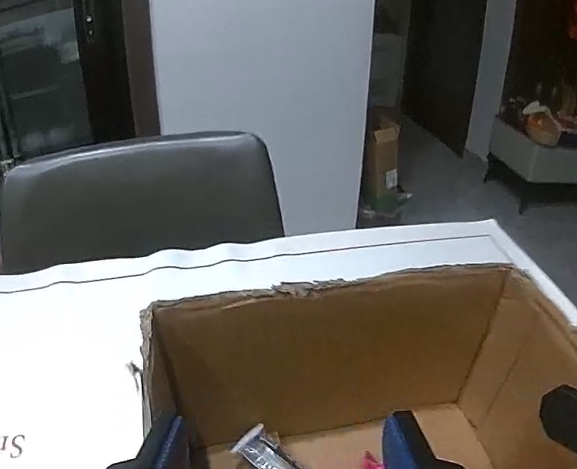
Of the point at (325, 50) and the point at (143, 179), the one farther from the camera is the point at (325, 50).
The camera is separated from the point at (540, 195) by 2296mm.
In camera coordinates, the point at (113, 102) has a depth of 1228mm.
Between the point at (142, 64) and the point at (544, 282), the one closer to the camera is the point at (544, 282).
